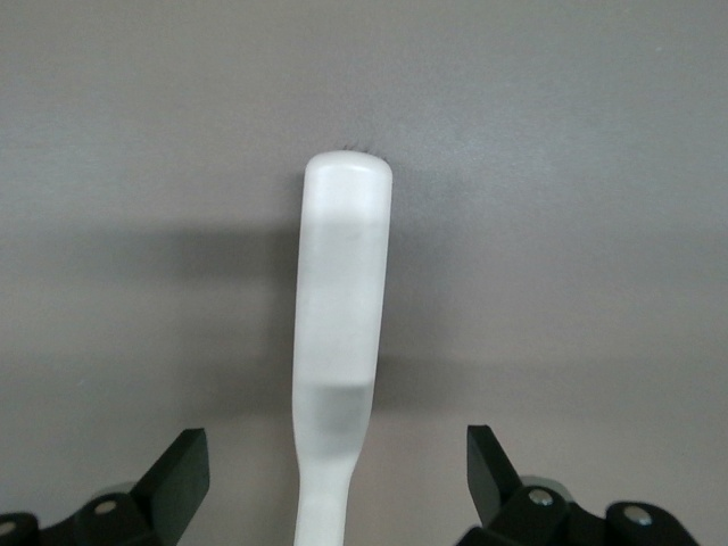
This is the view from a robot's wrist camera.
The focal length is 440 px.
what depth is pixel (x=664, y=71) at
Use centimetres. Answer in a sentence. The depth is 22.3 centimetres.
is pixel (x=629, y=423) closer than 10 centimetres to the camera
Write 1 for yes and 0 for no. 0
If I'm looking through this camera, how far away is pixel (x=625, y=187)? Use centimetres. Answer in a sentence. I'd say 23.2 centimetres.
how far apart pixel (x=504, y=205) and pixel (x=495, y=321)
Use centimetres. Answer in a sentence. The distance is about 6.3 centimetres.
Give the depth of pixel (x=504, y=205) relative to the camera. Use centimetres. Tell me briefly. About 23.4 centimetres.
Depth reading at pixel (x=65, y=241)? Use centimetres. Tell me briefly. Somewhere near 23.8 centimetres.
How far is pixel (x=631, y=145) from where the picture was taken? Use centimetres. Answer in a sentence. Pixel (x=631, y=145) sits about 22.8 centimetres away.
